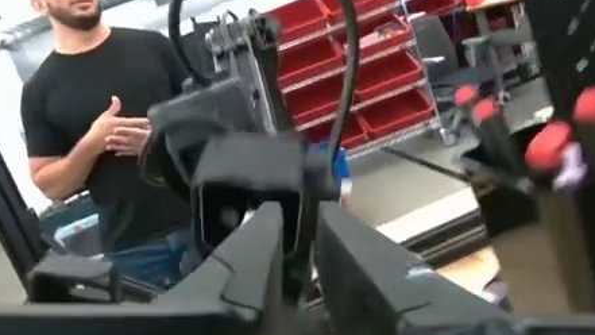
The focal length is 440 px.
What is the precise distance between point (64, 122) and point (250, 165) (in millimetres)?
1060

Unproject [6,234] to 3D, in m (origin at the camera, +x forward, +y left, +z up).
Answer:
(0.498, 0.352, -0.081)

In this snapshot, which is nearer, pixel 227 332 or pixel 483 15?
pixel 227 332

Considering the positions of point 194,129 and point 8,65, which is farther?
point 8,65

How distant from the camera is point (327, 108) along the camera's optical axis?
11.337 feet

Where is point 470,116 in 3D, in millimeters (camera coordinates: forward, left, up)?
(302, -115, 35)

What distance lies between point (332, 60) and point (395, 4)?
693 millimetres

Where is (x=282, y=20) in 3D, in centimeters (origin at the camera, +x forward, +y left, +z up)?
(334.1, 12.2, 114.5)

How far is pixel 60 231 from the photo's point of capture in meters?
2.165

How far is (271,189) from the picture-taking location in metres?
0.183

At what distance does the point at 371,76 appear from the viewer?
136.88 inches

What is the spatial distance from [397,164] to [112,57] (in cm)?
278.8

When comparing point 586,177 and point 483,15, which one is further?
point 483,15

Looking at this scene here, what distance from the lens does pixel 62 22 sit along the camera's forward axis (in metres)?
1.061

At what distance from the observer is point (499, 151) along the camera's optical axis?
0.935 feet

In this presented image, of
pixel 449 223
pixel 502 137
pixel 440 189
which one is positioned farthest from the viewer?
pixel 440 189

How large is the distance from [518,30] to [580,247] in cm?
391.5

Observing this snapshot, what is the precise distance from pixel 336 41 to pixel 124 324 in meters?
3.531

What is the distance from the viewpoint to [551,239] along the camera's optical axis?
9.96 inches

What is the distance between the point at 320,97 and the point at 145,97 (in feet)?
7.941

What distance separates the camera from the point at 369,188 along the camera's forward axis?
3.302 m

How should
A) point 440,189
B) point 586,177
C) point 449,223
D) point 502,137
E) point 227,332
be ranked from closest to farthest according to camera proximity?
point 227,332 < point 586,177 < point 502,137 < point 449,223 < point 440,189

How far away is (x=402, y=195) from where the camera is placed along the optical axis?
9.861ft
